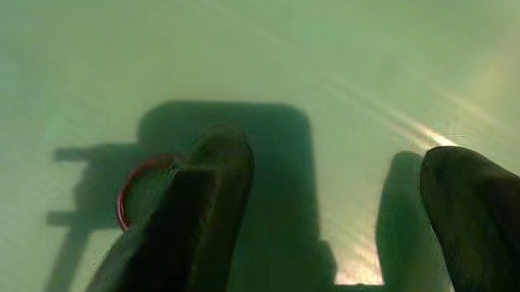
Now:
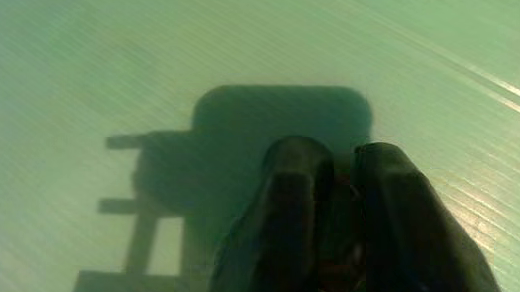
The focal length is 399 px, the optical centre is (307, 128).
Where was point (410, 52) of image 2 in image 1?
[303, 75]
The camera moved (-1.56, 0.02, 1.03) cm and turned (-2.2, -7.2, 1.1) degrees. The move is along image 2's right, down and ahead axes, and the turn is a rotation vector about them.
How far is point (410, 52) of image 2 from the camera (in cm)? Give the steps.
Same point in image 1: (303, 75)
Lens distortion: small
Without the rotation = (303, 75) rotated by (2.2, 7.2, -1.1) degrees = (352, 59)
Shift in x = 352 − 410 = -58 px
Pixels from centre = 352 − 307 = 45 px
Depth = (focal length × move right − pixels from centre × move ahead) / shift = (399 × (-1.56) − 45 × 1.03) / (-58) = (-622.44 − 46.35) / (-58) = -668.79 / (-58) = 11.5 cm
